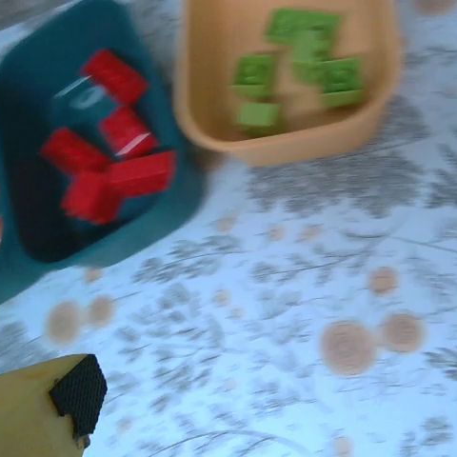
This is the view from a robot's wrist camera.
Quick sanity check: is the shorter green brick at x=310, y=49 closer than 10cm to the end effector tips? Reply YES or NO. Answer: NO
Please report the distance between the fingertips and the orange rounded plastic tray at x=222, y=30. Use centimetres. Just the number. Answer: 35.5
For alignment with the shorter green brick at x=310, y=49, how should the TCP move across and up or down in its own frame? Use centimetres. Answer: right 2.6, up 7.6
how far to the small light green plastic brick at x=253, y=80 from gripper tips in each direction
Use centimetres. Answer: left 2.3, up 5.2, forward 27.7
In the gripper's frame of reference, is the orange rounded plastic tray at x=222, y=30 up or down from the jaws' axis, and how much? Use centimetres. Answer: up 9.4
